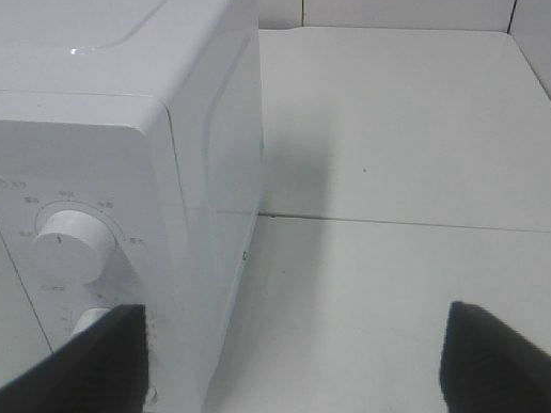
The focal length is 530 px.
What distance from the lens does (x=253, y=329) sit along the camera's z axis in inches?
18.35

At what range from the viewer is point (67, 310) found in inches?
12.90

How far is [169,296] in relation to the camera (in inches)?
12.18

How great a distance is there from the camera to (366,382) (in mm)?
421

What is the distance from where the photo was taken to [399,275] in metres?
0.512

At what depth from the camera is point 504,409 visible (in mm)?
91

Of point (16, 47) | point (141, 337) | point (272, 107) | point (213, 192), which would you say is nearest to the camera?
point (141, 337)

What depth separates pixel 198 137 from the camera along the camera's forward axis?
1.064ft

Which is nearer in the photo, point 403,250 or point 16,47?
point 16,47

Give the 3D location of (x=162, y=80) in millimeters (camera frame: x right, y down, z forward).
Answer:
(-59, -66, 281)

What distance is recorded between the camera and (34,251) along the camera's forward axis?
0.902 feet

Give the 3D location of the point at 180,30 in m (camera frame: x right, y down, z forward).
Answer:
(-0.059, -0.110, 0.336)

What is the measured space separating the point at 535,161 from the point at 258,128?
1.187 feet

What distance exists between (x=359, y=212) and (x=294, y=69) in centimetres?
39.7

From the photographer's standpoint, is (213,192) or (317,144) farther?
(317,144)

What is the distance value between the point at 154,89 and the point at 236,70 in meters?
0.154

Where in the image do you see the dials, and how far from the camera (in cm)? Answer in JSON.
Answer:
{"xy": [75, 244], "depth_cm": 26.9}

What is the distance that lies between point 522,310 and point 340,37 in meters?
0.685
